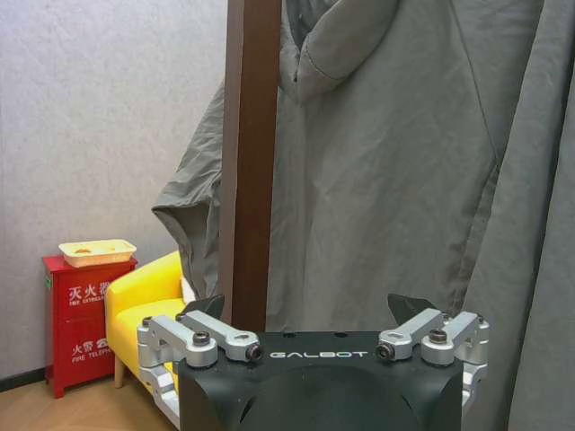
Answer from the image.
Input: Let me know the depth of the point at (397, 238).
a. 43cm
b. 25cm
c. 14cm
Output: b
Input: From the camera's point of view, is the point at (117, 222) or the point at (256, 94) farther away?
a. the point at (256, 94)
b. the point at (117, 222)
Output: b
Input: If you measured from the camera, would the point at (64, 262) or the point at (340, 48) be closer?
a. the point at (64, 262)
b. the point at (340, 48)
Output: b
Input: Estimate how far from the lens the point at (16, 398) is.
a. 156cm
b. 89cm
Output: a
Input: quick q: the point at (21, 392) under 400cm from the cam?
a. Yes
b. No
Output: a
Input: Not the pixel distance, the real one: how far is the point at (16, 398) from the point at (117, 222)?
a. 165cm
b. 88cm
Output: b
